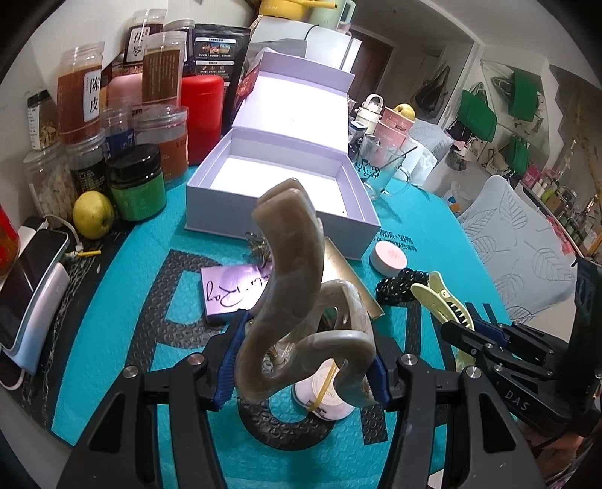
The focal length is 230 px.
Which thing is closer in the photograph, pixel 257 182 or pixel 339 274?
pixel 339 274

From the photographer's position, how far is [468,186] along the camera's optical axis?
1.799 metres

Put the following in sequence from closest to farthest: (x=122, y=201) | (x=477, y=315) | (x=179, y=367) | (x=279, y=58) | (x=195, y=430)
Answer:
(x=195, y=430)
(x=179, y=367)
(x=122, y=201)
(x=477, y=315)
(x=279, y=58)

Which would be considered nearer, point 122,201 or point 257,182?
point 122,201

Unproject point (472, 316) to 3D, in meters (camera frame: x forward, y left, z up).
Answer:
(0.283, -0.275, -0.098)

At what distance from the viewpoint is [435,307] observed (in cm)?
16.5

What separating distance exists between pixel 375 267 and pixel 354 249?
0.127ft

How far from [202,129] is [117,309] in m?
0.291

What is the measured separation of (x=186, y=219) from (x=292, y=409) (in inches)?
8.62

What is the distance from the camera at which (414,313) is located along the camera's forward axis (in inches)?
10.01

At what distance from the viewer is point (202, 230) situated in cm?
24.7

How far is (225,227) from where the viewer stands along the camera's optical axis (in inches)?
9.68

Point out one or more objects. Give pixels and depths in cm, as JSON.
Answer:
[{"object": "open lavender box", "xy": [254, 168], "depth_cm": 37.6}, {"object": "purple card box", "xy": [230, 292], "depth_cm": 19.2}]

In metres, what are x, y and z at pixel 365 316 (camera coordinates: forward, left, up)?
(0.088, -0.026, -0.025)

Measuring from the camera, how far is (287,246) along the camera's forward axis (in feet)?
0.203

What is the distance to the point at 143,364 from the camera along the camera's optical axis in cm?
13.5

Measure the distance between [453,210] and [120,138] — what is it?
2291 mm

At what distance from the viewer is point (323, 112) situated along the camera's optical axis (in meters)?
0.417
